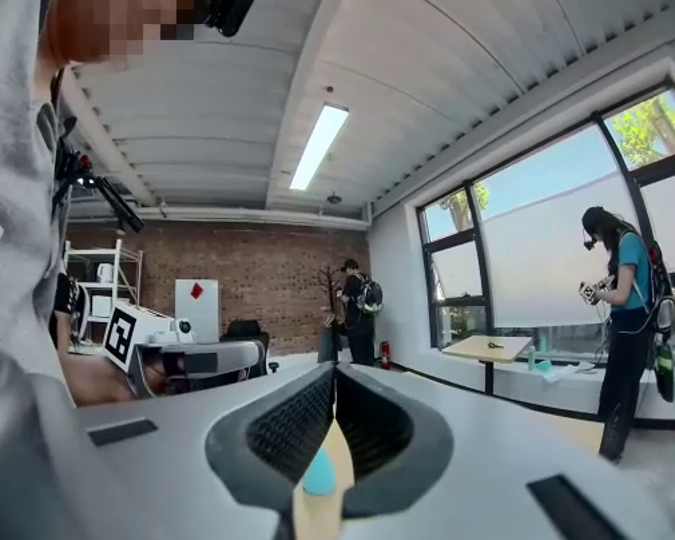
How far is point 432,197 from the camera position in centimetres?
261.5

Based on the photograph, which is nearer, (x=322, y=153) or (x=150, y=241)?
(x=322, y=153)

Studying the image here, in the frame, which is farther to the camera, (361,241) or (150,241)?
(361,241)

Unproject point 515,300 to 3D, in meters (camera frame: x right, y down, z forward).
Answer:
(1.918, 0.335, 1.753)

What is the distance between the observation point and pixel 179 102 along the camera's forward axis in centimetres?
112.0

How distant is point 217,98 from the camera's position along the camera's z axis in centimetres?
119.9

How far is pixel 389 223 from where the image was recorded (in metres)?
3.202

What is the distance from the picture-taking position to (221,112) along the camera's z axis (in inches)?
53.29

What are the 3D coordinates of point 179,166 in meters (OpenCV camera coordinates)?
(-1.912, -1.244, 1.906)

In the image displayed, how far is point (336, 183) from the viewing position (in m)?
2.783

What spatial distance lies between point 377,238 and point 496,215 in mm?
1953

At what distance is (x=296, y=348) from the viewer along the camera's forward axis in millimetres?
2999

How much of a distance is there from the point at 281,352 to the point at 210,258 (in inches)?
69.26

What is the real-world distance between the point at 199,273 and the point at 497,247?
3.893 metres

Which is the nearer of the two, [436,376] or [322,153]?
[322,153]

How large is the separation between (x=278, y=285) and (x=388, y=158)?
2.364m

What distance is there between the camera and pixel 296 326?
306.2 centimetres

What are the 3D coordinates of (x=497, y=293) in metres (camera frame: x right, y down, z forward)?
(1.824, 0.275, 1.937)

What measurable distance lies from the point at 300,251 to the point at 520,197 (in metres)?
3.080

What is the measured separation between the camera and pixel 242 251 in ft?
9.528

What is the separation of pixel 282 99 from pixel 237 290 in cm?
247.6

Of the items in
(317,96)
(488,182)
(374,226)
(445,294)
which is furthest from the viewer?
(374,226)

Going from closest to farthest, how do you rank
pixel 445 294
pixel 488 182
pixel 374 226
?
pixel 488 182
pixel 445 294
pixel 374 226
